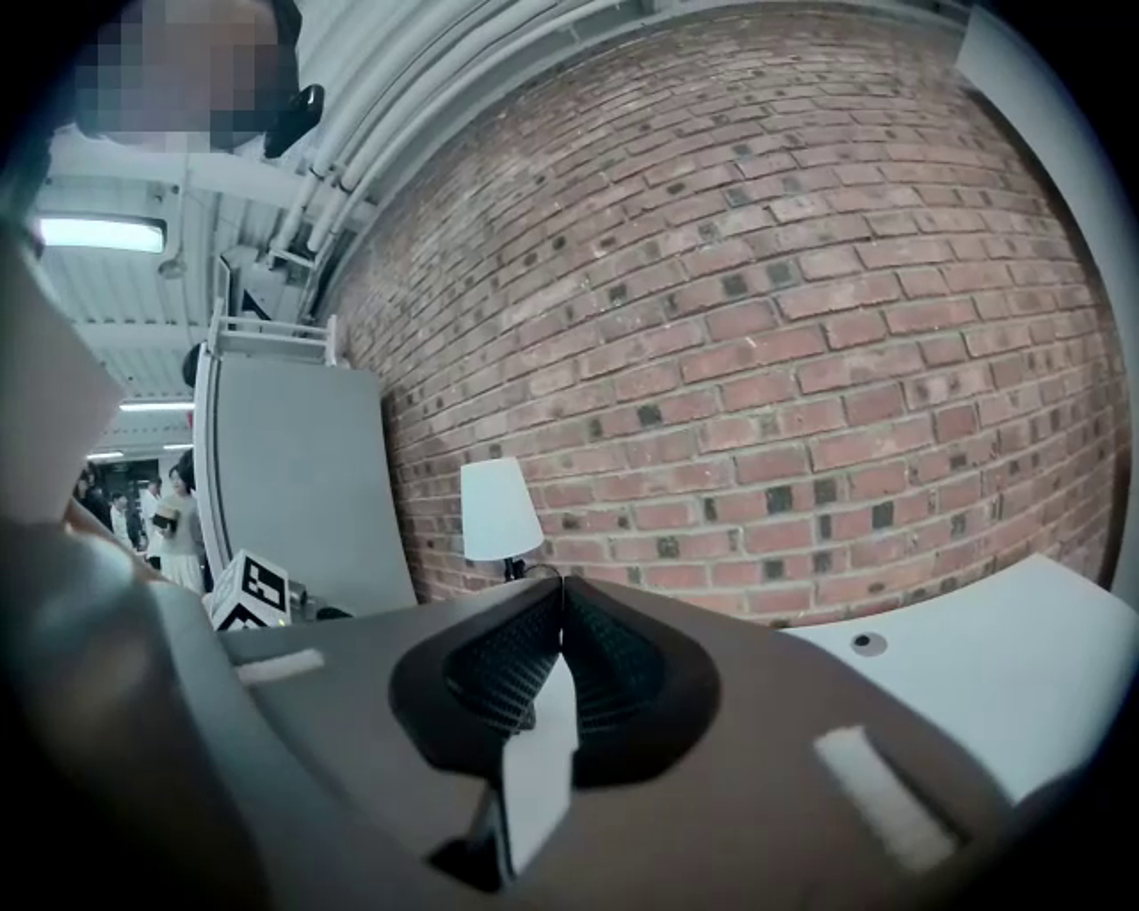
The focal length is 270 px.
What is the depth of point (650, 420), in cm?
44.8
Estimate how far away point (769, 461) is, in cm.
35.7
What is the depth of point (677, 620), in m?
0.070
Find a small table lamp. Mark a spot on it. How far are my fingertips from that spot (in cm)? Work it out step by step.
Where the fingertips would meet: pixel (545, 573), depth ≈ 10.7 cm
Small table lamp: pixel (500, 520), depth ≈ 45.5 cm
Forward = object depth - fingertip depth = 45.5 - 10.7 = 34.8 cm
Right of the fingertips ≈ -10.0 cm
Down from the fingertips ≈ 7.6 cm
Total distance = √(forward² + right² + down²) = √(34.8² + (-10.0)² + 7.6²) = 37.0 cm
